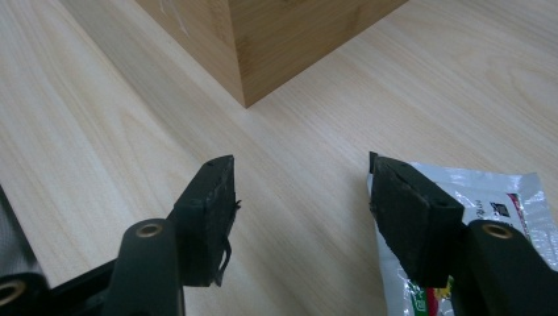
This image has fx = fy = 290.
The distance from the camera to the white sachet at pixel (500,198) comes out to 5.3 inches.
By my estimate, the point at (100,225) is 5.1 inches from the camera.
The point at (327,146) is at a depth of 5.8 inches.
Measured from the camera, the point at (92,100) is 6.4 inches away.
